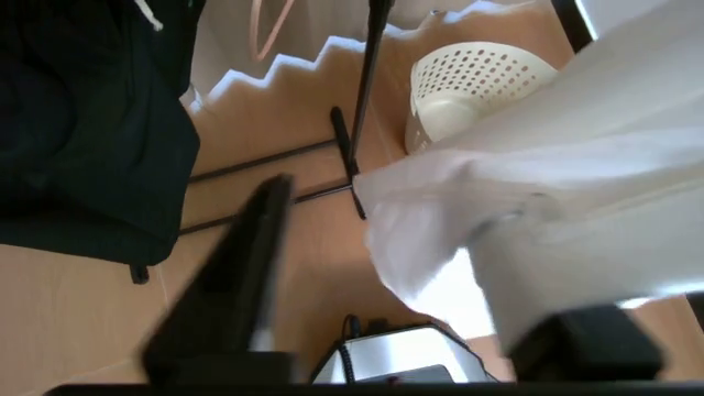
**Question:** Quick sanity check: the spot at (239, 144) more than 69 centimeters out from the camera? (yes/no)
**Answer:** yes

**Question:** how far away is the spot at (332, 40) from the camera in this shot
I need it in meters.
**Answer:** Around 1.306 meters.

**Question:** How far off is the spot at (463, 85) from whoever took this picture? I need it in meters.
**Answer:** Roughly 1.183 meters.

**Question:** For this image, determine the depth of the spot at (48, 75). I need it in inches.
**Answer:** Its depth is about 12.0 inches.

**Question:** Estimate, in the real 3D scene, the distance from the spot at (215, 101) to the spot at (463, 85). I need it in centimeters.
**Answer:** Somewhere around 85.5 centimeters.

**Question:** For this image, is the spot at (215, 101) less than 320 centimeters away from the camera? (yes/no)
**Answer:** yes

